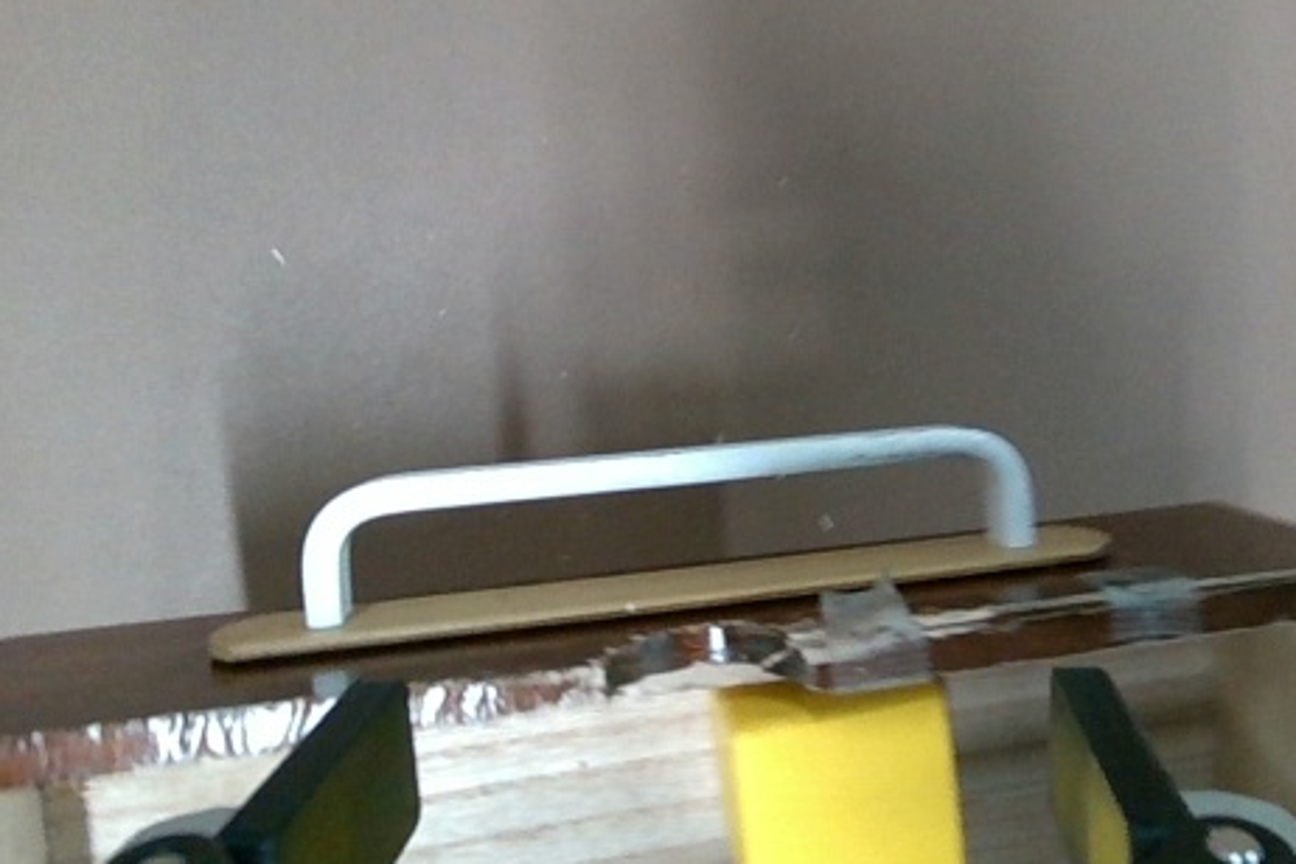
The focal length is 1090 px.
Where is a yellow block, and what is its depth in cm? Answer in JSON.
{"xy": [840, 806], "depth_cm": 24.3}
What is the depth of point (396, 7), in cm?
37.4
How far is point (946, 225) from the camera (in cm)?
41.9
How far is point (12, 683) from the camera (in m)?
0.23
